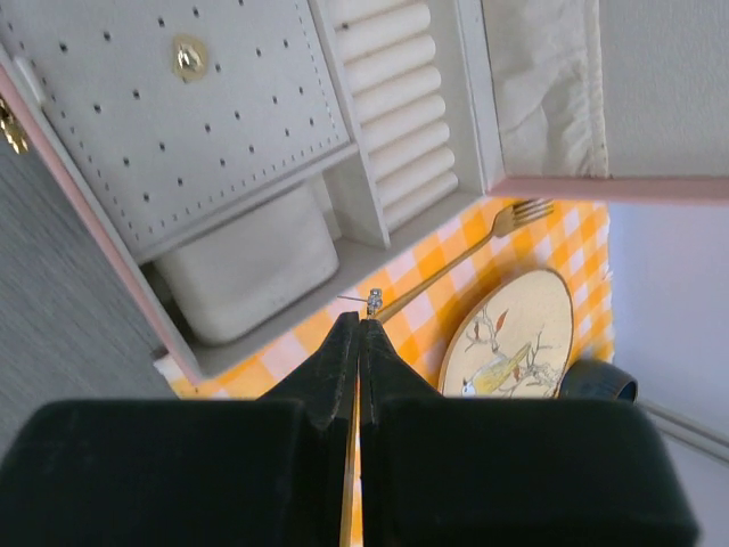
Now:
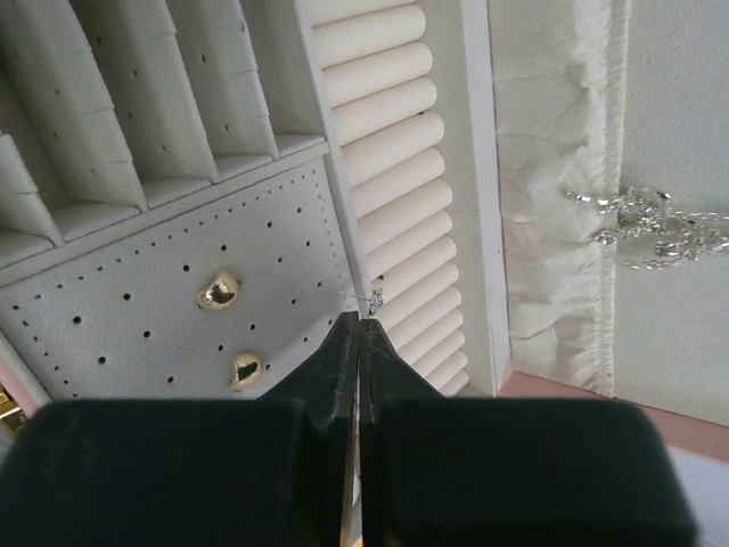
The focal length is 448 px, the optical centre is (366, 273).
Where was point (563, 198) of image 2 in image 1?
out of view
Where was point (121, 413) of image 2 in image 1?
on the gripper
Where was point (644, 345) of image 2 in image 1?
[636, 97]
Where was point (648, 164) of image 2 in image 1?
out of view
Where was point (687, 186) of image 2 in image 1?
out of view
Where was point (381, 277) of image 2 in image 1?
[344, 26]
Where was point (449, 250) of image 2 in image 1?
[422, 13]
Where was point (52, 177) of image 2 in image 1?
out of view
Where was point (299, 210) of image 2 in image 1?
out of view
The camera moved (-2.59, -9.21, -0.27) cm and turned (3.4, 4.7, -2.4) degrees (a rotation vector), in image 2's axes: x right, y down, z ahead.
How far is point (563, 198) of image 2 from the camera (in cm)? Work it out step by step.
In image 1: out of view, so can't triangulate
Depth ~ 18.5 cm
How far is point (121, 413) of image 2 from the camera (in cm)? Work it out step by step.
In image 1: it moves with the camera, so can't triangulate
Depth ~ 3.4 cm
